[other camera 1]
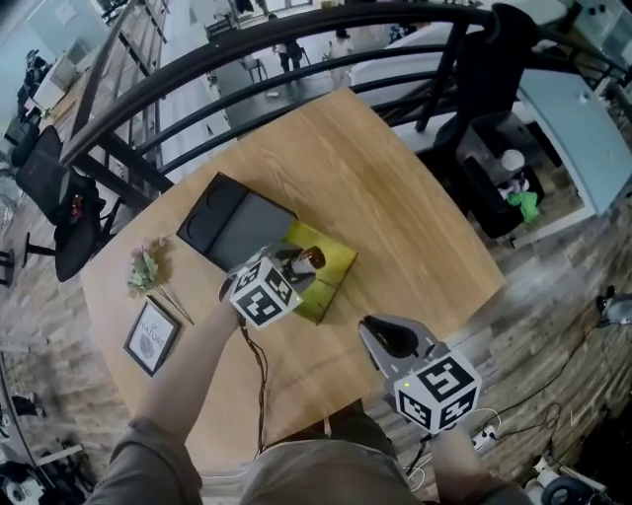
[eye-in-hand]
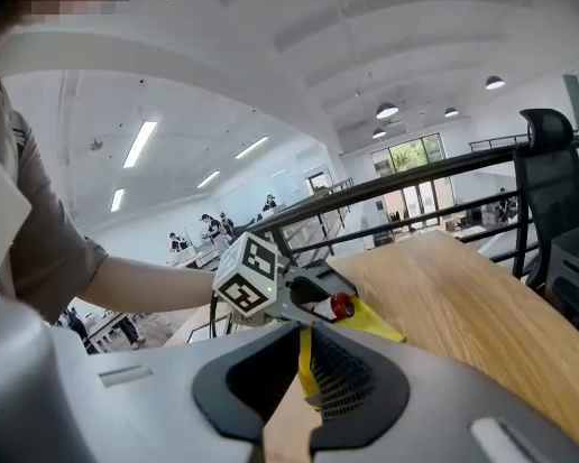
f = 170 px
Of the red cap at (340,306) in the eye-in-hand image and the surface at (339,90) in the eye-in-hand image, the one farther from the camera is the surface at (339,90) in the eye-in-hand image.
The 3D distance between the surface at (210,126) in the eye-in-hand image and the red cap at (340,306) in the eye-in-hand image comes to 5.39 m.
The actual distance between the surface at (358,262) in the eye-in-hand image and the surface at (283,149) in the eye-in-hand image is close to 5.94 m.
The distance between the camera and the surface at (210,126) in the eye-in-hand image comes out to 4.11 m.
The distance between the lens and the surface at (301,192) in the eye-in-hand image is 5.99 m.
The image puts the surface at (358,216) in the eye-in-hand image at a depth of 4.45 m.
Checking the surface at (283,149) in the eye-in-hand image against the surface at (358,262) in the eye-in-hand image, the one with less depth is the surface at (358,262) in the eye-in-hand image.
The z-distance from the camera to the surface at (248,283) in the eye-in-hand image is 0.20 m.
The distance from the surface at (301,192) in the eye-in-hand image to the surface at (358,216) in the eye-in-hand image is 2.36 m.
